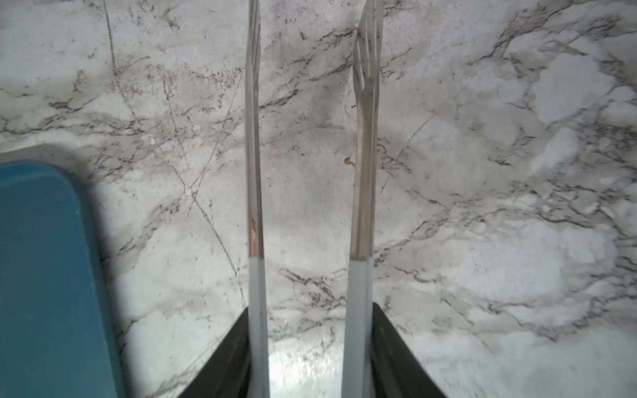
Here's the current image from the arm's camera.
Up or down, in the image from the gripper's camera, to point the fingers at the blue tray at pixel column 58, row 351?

down

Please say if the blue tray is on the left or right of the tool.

left

